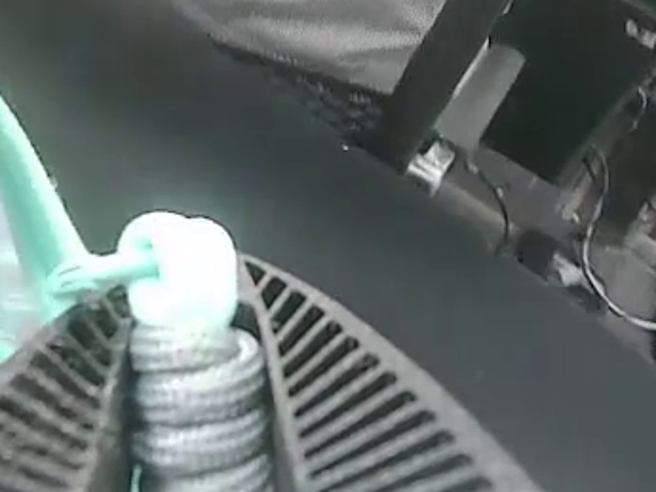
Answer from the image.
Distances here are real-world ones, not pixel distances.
> need distance the point at (506, 217) to the point at (655, 73)
No need to be exact.
300 millimetres
> need distance the point at (388, 65) to the point at (103, 445)
No need to be exact.
547 millimetres
> need distance the point at (491, 464) to the point at (613, 151)
No need to be exact.
1416 millimetres
> So is the point at (506, 217) further from the camera than 2000 millimetres, would you say? Write 1 for yes and 0 for no.
0
